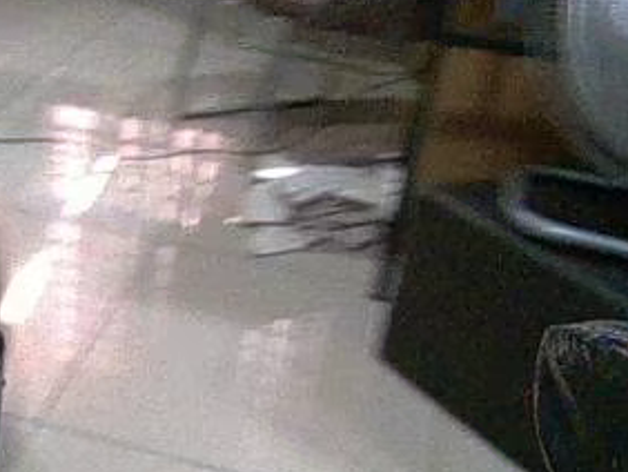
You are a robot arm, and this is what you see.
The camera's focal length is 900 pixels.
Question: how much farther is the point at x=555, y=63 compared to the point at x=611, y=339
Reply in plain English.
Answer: The additional distance from the camera to the point at x=555, y=63, beyond the point at x=611, y=339, is 1042 millimeters.

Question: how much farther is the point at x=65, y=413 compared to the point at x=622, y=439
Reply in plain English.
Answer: The additional distance from the camera to the point at x=65, y=413, beyond the point at x=622, y=439, is 1074 millimeters.

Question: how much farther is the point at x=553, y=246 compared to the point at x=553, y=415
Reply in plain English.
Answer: The additional distance from the camera to the point at x=553, y=246, beyond the point at x=553, y=415, is 1021 millimeters.

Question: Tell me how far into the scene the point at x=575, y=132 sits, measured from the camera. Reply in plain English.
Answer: The distance from the camera to the point at x=575, y=132 comes out to 1144 millimeters.

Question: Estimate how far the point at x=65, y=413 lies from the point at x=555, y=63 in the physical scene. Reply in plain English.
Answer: The point at x=555, y=63 and the point at x=65, y=413 sit about 755 millimeters from each other.

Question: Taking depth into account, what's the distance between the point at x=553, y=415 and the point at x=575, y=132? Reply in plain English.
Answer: The vector from the point at x=553, y=415 to the point at x=575, y=132 has a length of 1089 millimeters.

